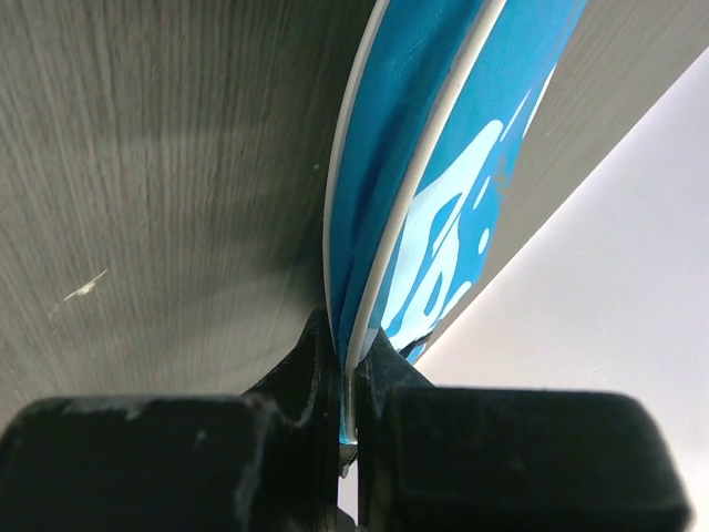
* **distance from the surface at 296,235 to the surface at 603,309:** 57 centimetres.
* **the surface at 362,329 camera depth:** 11 centimetres.
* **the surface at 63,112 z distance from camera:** 13 centimetres.
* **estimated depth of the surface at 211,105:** 16 centimetres.
